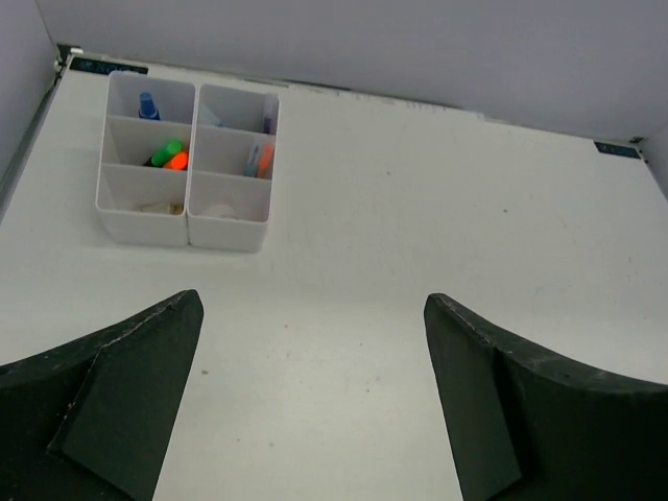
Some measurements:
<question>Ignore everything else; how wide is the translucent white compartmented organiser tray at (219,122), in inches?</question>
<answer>about 8 in</answer>
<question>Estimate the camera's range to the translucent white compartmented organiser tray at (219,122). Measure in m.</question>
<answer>about 0.50 m</answer>
